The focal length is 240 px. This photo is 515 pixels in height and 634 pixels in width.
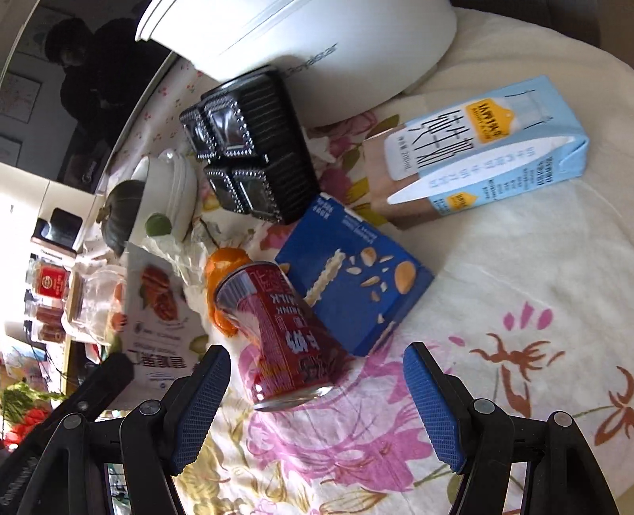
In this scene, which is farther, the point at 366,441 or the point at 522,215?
the point at 366,441

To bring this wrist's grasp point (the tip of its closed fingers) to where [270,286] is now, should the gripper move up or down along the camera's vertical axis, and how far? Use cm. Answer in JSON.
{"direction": "up", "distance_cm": 2.6}

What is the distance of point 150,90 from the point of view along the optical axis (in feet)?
0.951

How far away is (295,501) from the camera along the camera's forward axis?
149 mm

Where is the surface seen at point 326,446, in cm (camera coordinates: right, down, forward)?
(0.7, 11.0, 14.7)

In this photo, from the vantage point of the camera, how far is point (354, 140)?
0.196 m

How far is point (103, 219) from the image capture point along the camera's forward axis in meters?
0.296

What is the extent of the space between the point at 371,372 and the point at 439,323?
0.150 ft

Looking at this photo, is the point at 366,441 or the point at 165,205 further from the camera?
the point at 165,205

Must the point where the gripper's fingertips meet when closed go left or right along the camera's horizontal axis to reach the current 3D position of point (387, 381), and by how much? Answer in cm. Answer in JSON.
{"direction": "right", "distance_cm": 3.7}

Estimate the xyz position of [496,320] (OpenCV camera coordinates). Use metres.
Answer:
(0.086, 0.026, 0.112)

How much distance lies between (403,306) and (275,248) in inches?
4.76

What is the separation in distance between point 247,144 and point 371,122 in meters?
0.096

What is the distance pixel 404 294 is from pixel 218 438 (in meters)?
0.219

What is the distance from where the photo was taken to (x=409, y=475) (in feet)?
0.366

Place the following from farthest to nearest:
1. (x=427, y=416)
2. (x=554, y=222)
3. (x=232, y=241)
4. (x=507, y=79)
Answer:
(x=232, y=241) → (x=507, y=79) → (x=554, y=222) → (x=427, y=416)

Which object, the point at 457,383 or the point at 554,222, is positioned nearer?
the point at 457,383

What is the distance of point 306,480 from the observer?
147mm

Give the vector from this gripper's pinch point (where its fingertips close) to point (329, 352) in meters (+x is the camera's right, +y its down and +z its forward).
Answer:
(0.007, 0.015, 0.034)

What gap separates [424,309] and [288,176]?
113 millimetres

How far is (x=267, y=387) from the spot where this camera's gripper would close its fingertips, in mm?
35

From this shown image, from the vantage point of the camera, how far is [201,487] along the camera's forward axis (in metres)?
0.217

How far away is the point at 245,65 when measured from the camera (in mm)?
145

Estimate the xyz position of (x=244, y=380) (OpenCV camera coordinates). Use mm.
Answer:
(-57, 91, 206)

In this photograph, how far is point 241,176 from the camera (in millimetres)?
180

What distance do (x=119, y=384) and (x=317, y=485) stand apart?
0.136 m

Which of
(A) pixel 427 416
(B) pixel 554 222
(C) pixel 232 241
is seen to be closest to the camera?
(A) pixel 427 416
